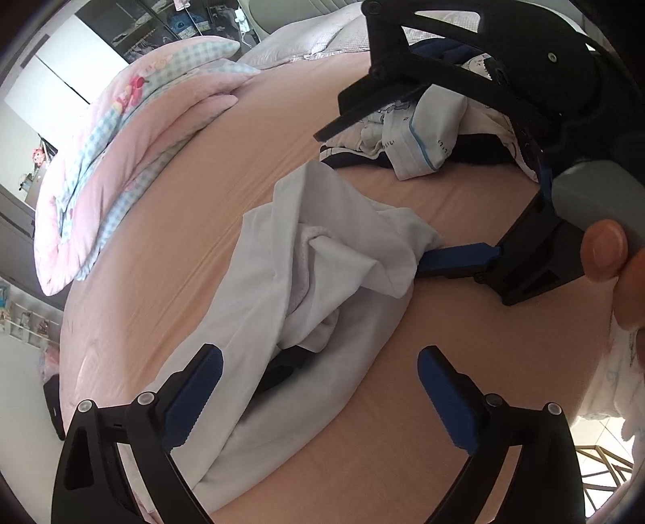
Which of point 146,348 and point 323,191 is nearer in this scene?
point 323,191

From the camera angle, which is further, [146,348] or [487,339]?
[146,348]

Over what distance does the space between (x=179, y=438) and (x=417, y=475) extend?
0.12m

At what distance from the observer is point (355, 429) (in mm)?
127

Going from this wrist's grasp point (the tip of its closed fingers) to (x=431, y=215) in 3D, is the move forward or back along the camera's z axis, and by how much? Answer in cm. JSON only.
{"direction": "forward", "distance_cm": 3.0}

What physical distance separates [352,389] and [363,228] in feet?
0.30

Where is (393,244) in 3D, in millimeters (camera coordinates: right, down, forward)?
(39, -16, 125)

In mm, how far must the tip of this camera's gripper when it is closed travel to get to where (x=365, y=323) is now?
28

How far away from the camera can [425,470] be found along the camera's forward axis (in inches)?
3.87

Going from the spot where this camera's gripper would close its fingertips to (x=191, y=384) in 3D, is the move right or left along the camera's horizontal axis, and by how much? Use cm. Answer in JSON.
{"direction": "left", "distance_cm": 4.9}

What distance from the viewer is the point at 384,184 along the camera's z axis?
0.19 meters

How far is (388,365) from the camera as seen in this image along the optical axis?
136 millimetres

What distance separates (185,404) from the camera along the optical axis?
0.07 meters

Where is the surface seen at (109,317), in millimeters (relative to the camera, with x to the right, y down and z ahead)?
(-429, 84, 369)

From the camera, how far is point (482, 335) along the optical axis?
117mm

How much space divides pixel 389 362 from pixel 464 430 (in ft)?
0.25

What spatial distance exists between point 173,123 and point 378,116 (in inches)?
23.63

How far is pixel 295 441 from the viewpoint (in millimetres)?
133

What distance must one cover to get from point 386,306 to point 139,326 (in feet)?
1.11

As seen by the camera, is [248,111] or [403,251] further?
[248,111]

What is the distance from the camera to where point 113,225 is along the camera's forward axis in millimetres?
596

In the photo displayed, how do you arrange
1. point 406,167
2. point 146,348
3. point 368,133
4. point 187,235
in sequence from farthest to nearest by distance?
point 187,235, point 146,348, point 368,133, point 406,167

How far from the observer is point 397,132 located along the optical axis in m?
0.15

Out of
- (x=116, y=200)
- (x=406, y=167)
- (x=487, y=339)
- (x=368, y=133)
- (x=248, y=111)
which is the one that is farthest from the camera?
(x=116, y=200)

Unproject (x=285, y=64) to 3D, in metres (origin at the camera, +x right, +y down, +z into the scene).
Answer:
(-0.105, -0.654, 0.554)

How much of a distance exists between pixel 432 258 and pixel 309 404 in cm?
11.0

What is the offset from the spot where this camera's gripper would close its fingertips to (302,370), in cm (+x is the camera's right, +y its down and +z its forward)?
(-1.0, 2.1, 0.8)
